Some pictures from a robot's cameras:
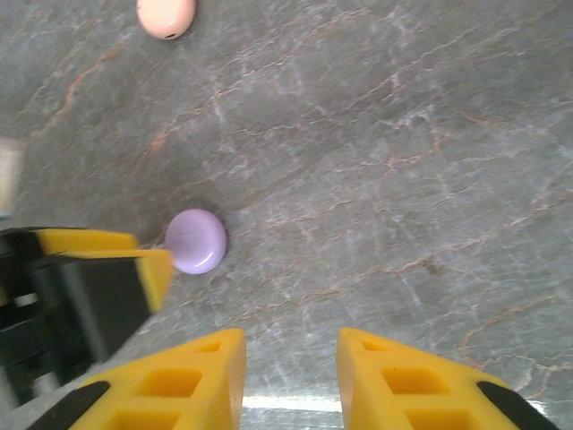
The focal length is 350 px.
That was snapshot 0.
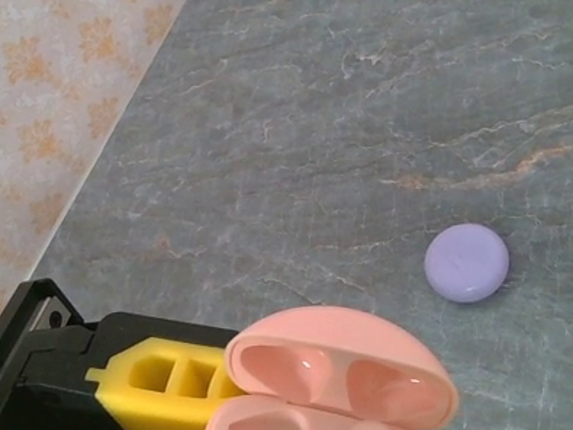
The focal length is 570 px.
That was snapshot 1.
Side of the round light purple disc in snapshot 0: left.
